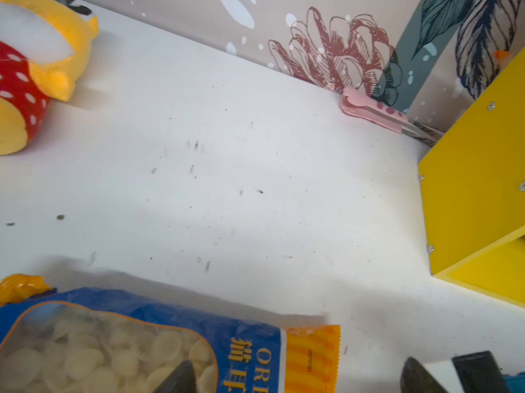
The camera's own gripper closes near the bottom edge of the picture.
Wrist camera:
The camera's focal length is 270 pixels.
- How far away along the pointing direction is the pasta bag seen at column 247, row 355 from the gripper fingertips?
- That'd be 2.8 inches.
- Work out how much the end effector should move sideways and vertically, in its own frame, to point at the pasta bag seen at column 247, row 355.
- Move 1.4 inches left and 3.3 inches down.
